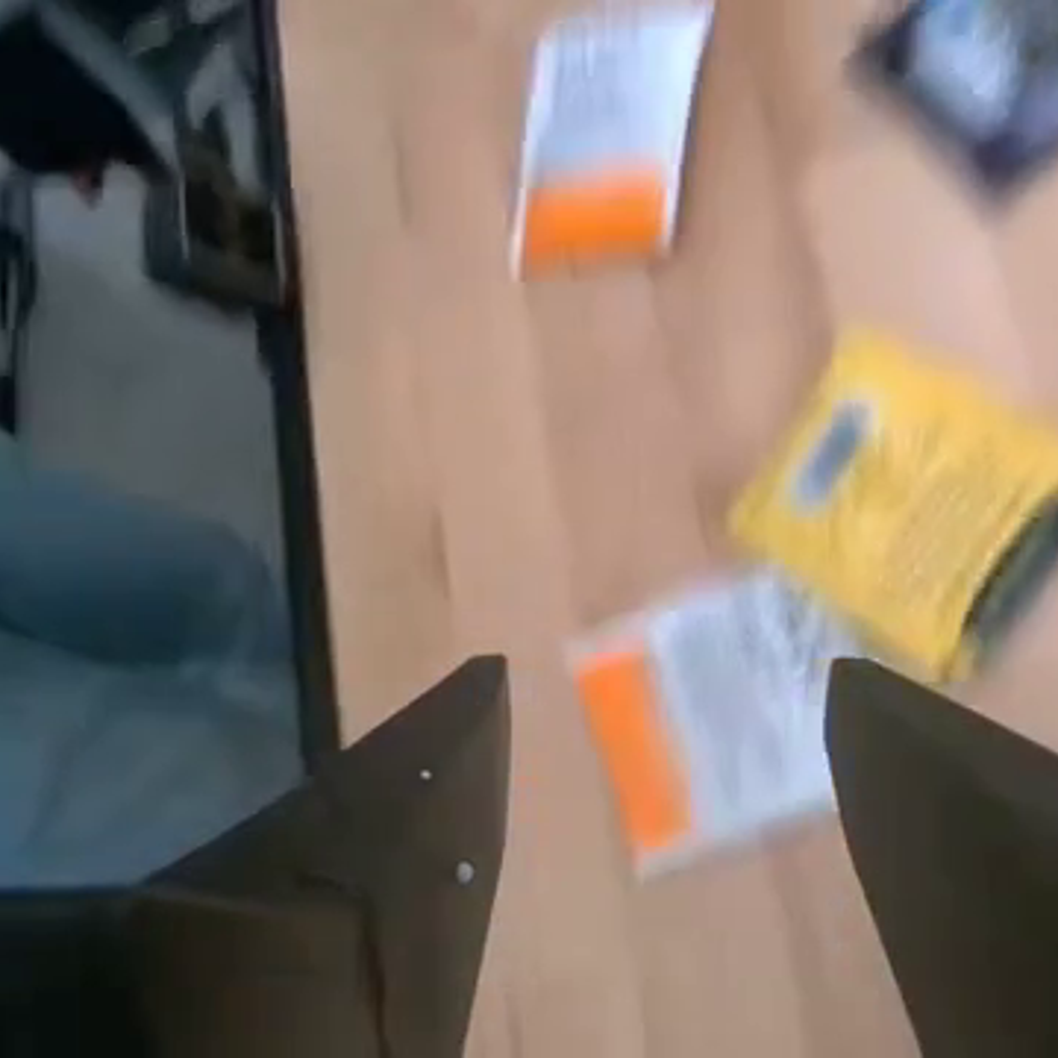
[request] Could you tell me whether the yellow packet at (927, 495) would fit into a gap 1.3 inches wide?
A) No
B) Yes
[reply] A) No
